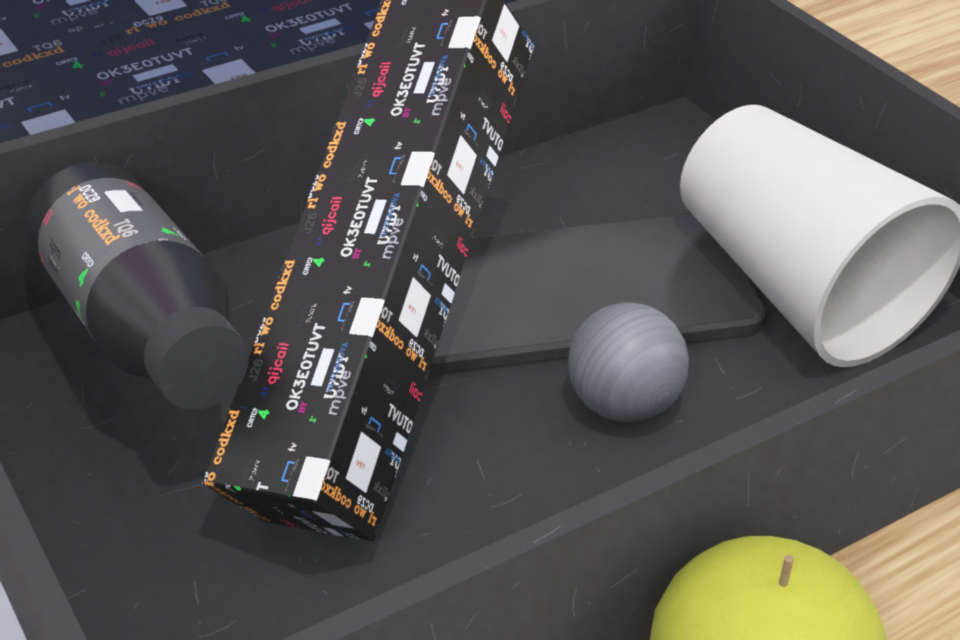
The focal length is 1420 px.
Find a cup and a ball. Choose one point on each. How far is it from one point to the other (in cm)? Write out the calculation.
Cup: at (815, 225), depth: about 50.5 cm
Ball: at (628, 362), depth: about 48.5 cm
Difference across the image: about 8.4 cm
Depth difference = 50.5 - 48.5 = 2.0 cm
Distance = sqrt(difference across the image^2 + depth difference^2) = sqrt(8.4^2 + 2.0^2) = 8.6 cm
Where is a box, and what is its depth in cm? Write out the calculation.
Position in the image: (372, 269)
Edges: (295, 232), (456, 284)
Apparent size = sqrt((456 - 295)^2 + (284 - 232)^2) = 169 px
Real size: about 5.7 cm
Depth = focal length * real size / apparent size = 1420 * 5.7 / 169 = 47.9 cm
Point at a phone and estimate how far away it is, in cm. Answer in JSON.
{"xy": [583, 275], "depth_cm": 56.6}
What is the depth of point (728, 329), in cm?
54.6
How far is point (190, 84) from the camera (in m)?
2.400
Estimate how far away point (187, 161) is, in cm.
55.6
